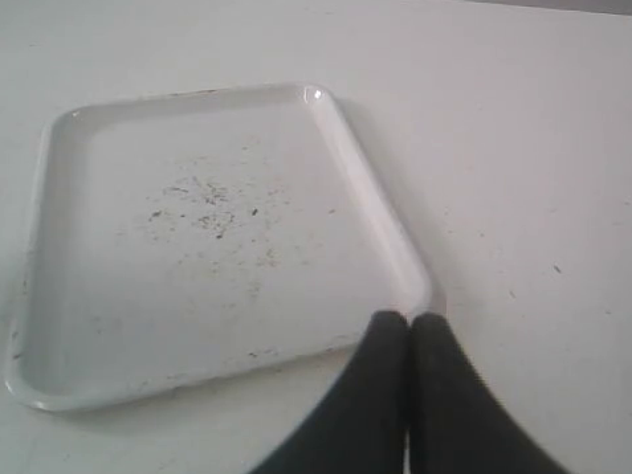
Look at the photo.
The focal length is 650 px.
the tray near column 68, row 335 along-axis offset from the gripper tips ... 0.17 meters.
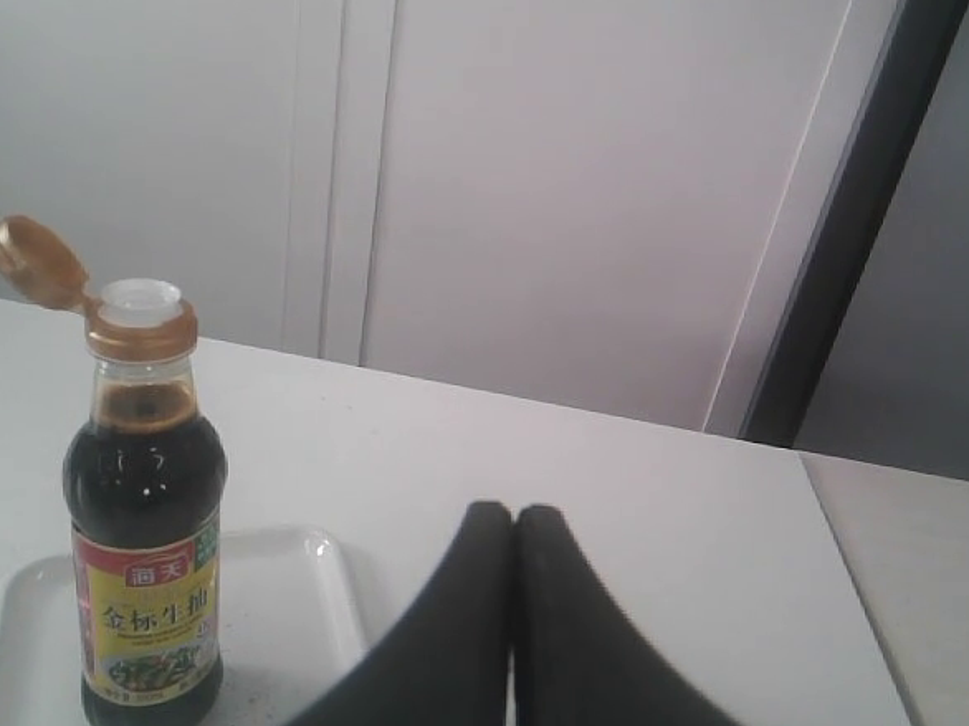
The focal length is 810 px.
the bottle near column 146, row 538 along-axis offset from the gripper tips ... 0.20 meters.
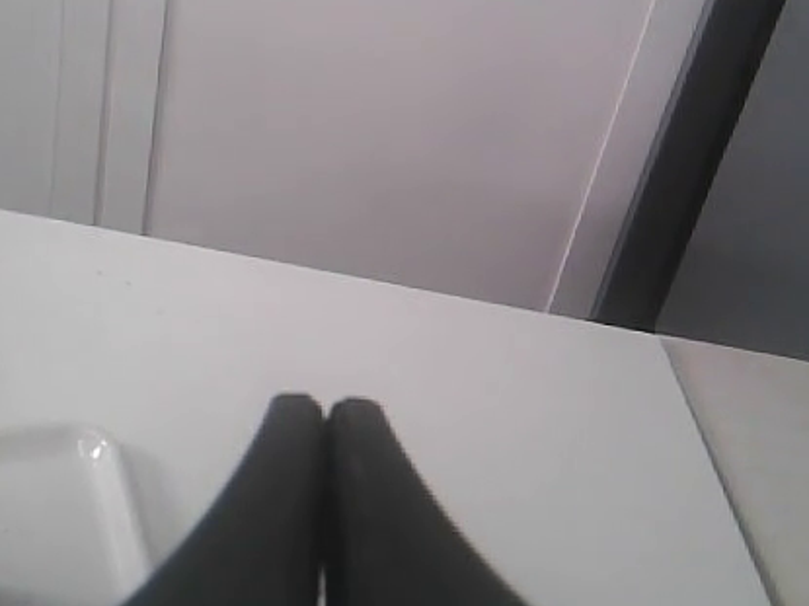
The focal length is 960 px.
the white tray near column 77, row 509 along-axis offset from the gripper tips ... 0.33 meters.
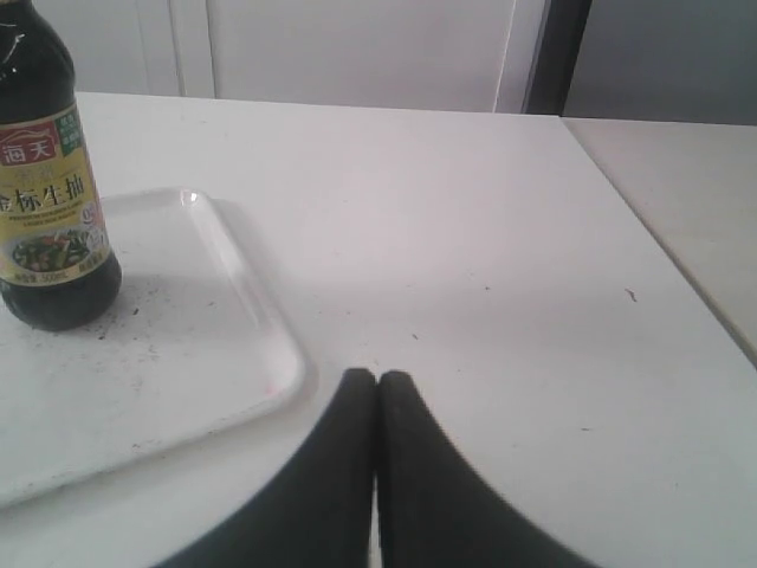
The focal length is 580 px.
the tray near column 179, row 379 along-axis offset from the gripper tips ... 0.19 meters.
